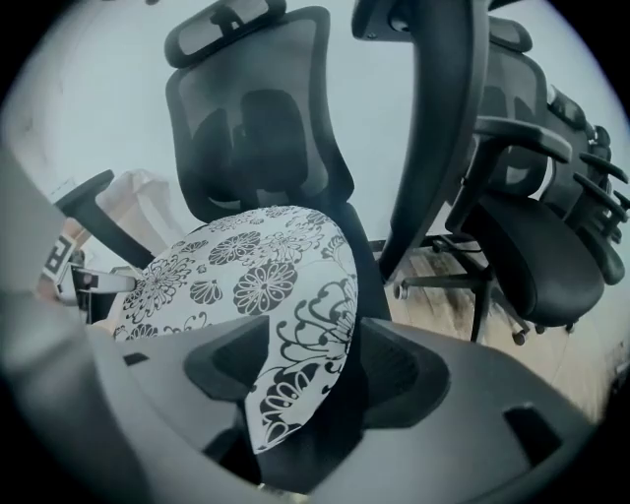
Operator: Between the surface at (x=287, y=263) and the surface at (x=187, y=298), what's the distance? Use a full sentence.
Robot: Measured in 3D, the distance from the surface at (x=287, y=263) to the surface at (x=187, y=298) is 0.153 meters.
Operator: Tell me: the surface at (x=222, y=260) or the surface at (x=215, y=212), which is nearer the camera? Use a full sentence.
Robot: Of the surface at (x=215, y=212) and the surface at (x=222, y=260), the one nearer the lens is the surface at (x=222, y=260).
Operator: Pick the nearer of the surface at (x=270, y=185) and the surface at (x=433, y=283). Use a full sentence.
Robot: Checking the surface at (x=270, y=185) against the surface at (x=433, y=283), the one with less depth is the surface at (x=270, y=185).
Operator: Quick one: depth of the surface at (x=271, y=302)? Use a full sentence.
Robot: Judging by eye, the surface at (x=271, y=302) is 0.134 meters from the camera.
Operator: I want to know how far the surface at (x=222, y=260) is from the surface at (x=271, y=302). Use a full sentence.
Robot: The vector from the surface at (x=222, y=260) to the surface at (x=271, y=302) has a length of 0.130 meters.
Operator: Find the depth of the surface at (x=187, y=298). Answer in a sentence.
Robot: The camera's distance to the surface at (x=187, y=298) comes out to 0.162 meters.
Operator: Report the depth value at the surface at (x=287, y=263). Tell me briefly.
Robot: The camera depth at the surface at (x=287, y=263) is 0.166 meters.
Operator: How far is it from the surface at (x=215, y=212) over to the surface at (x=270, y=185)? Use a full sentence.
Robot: The actual distance between the surface at (x=215, y=212) and the surface at (x=270, y=185) is close to 0.200 meters.
